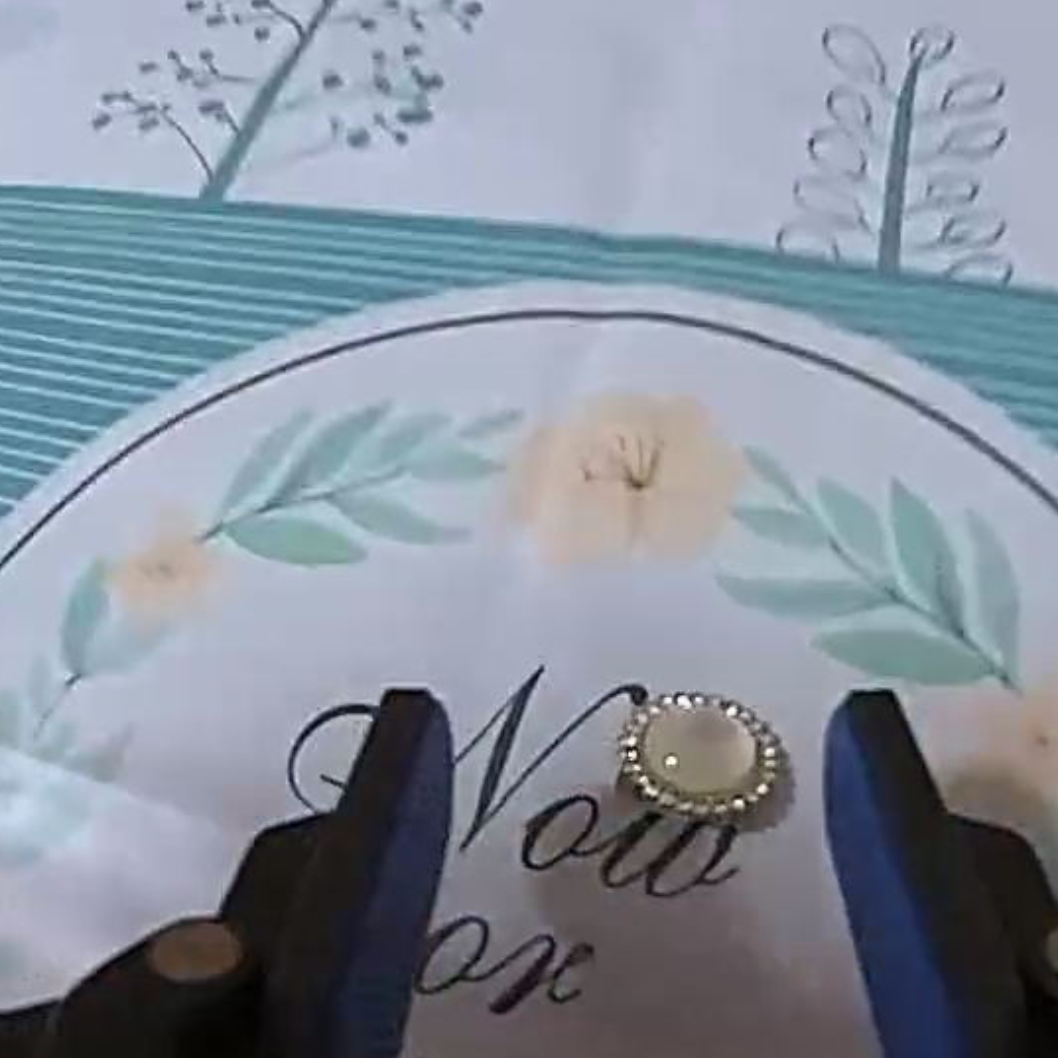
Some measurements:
Q1. I'm wondering how far the table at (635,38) is from the round brooch at (704,761).
A1. About 15.3 centimeters, straight-line.

Q2. distance camera the table
A2. I'd say 24.0 centimeters.

Q3. What's the minimum gripper opening that fits around the round brooch?
A3. It's about 2.1 centimeters across.

Q4. What depth would a depth sensor at the camera report for the round brooch?
A4. 14.4 centimeters, roughly.

